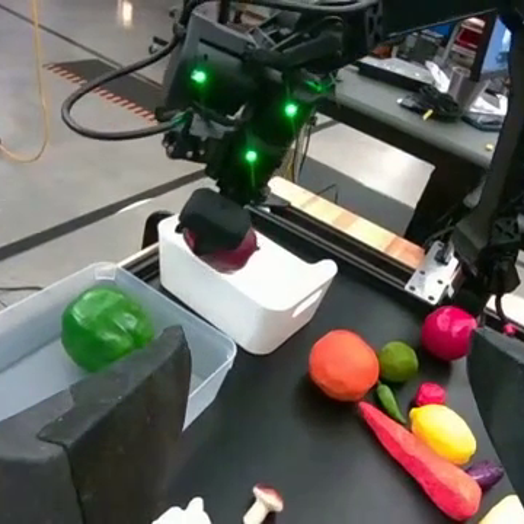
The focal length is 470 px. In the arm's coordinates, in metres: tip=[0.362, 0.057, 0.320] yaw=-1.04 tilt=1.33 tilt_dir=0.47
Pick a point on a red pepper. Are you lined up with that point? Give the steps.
Red pepper: at (454, 492)
Where the gripper would land, going straight down: below the picture
Offset right in the picture ≈ 0.227 m
Offset up in the picture ≈ 0.161 m
Picture right, in the arm's axes = (cos(yaw), sin(yaw)) = (cos(-1.04), sin(-1.04)) = (0.506, -0.862)
Picture up, in the arm's axes = (-sin(yaw), cos(yaw)) = (0.862, 0.506)
Move = offset right * picture right + offset up * picture up = 0.227 * (0.506, -0.862) + 0.161 * (0.862, 0.506) = (0.254, -0.114) m
Goal = tip + move = (0.362, 0.057) + (0.254, -0.114) = (0.616, -0.057) m
Distance to move = sqrt(0.254^2 + (-0.114)^2) = 0.278 m
Lined up (within 0.02 m)? 0.278 >= 0.02, so no
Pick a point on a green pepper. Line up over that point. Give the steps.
Green pepper: at (105, 320)
Where the gripper would land, going straight down: below the picture
Offset right in the picture ≈ -0.120 m
Offset up in the picture ≈ 0.254 m
Picture right, in the arm's axes = (cos(yaw), sin(yaw)) = (cos(-1.04), sin(-1.04)) = (0.506, -0.862)
Picture up, in the arm's axes = (-sin(yaw), cos(yaw)) = (0.862, 0.506)
Move = offset right * picture right + offset up * picture up = -0.120 * (0.506, -0.862) + 0.254 * (0.862, 0.506) = (0.158, 0.232) m
Goal = tip + move = (0.362, 0.057) + (0.158, 0.232) = (0.520, 0.289) m
Distance to move = sqrt(0.158^2 + 0.232^2) = 0.281 m
Lined up to begin with (within 0.02 m)? 0.281 >= 0.02, so no
